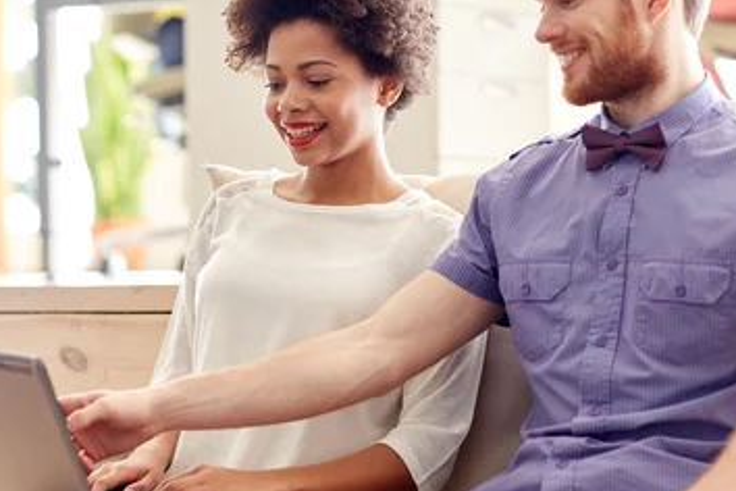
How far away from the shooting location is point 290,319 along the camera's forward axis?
1.90 meters

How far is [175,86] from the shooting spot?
15.4 ft

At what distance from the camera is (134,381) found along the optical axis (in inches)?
97.7

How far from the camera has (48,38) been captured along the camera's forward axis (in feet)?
13.9

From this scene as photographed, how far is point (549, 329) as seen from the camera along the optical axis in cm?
171

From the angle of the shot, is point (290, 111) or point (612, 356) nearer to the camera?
point (612, 356)

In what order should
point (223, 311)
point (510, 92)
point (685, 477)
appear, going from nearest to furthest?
point (685, 477) < point (223, 311) < point (510, 92)

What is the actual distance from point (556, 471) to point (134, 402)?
42cm

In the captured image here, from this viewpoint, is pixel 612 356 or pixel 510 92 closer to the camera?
pixel 612 356

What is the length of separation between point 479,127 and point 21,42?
3.47 metres

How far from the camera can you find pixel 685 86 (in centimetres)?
173

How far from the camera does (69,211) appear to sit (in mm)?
6928

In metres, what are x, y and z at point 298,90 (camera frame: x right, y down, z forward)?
(-0.08, -0.17, 1.94)

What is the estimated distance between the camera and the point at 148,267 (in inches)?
270

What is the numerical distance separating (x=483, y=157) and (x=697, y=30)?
1941mm

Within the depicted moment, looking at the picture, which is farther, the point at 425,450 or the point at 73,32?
the point at 73,32

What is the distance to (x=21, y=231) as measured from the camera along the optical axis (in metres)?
6.73

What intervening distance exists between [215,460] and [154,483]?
0.09 meters

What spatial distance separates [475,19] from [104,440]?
6.90 ft

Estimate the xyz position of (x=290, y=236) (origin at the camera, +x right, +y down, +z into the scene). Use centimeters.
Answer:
(-9, -1, 197)

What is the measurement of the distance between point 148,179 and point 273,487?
17.0 feet

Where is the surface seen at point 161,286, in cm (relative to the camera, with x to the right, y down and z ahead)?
(-29, 6, 243)

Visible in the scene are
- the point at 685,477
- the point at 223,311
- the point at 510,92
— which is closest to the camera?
the point at 685,477
